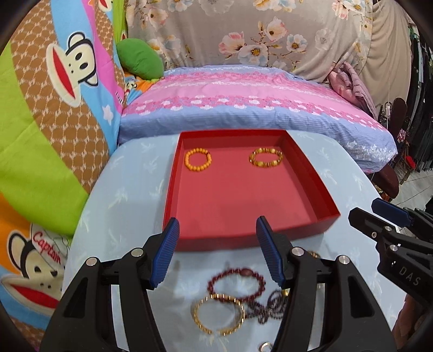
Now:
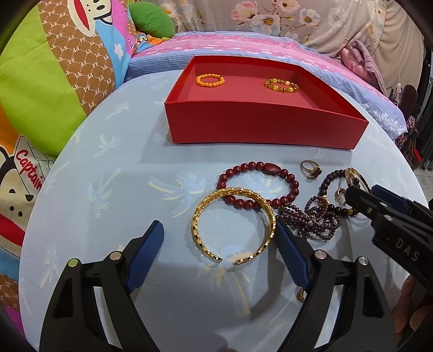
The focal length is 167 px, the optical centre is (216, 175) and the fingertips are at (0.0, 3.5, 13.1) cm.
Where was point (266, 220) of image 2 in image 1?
[240, 311]
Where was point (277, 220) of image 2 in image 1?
[246, 313]
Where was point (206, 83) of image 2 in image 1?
[194, 167]
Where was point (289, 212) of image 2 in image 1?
[254, 309]
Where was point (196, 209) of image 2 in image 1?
[195, 306]
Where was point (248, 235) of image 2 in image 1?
[229, 319]
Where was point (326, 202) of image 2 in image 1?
[284, 295]
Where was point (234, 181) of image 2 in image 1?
[219, 283]
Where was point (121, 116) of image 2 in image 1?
[121, 205]
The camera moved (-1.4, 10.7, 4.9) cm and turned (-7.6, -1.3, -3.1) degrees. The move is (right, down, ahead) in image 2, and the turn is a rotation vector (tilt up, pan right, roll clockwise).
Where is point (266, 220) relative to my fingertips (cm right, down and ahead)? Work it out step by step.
Same point in image 1: (240, 311)
Lens distortion: too large to triangulate
Depth by eye ≈ 12.3 cm
Right of the camera ≈ 3.9 cm
Down from the camera ≈ 3.4 cm
Offset = (right, down, depth) − fingertips = (3.9, 3.4, 12.3) − (0.0, 3.5, 13.1) = (3.9, -0.1, -0.8) cm
Between the fingers? maybe
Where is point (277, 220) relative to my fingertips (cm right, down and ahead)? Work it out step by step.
Same point in image 1: (246, 313)
Lens distortion: too large to triangulate
Depth by eye ≈ 11.2 cm
Right of the camera ≈ 4.4 cm
Down from the camera ≈ 3.2 cm
Offset = (right, down, depth) − fingertips = (4.4, 3.2, 11.2) − (0.0, 3.5, 13.1) = (4.4, -0.3, -1.9) cm
Between the fingers? maybe
